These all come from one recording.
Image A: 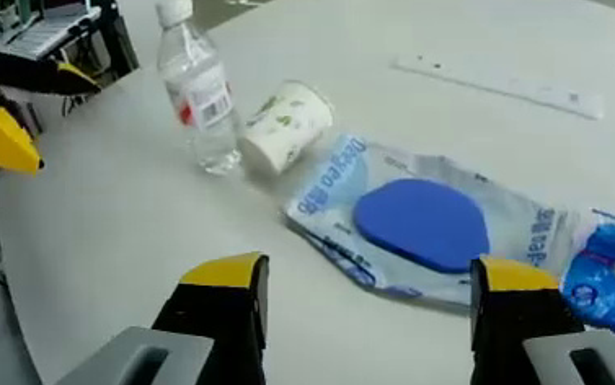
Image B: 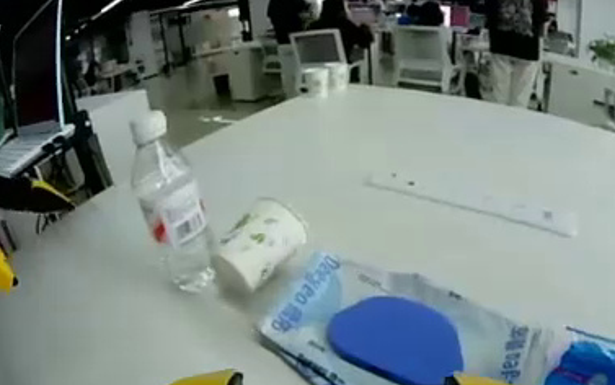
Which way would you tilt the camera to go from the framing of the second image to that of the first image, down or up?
down
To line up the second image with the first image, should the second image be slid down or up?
up
